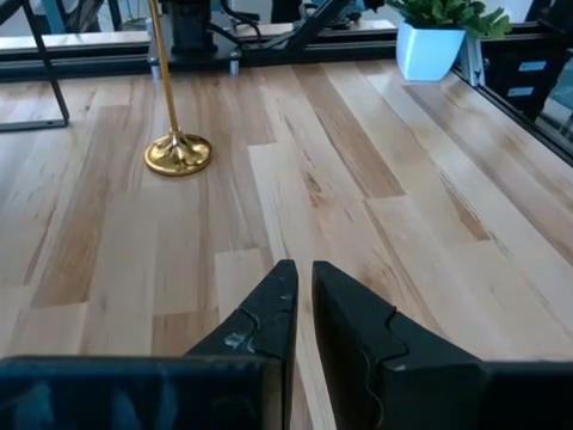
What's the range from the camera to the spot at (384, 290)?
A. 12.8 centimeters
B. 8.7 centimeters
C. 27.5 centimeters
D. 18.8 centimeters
C
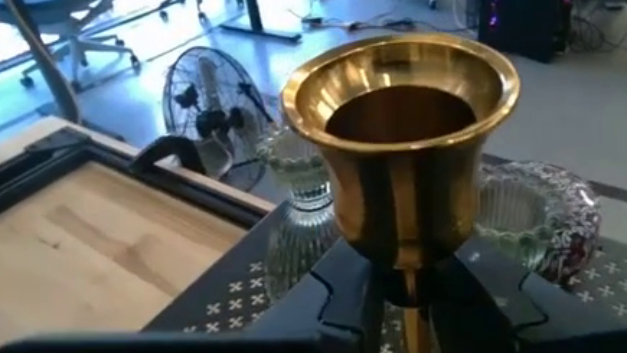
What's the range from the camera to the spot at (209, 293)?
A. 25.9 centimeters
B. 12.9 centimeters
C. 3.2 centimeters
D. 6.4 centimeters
A
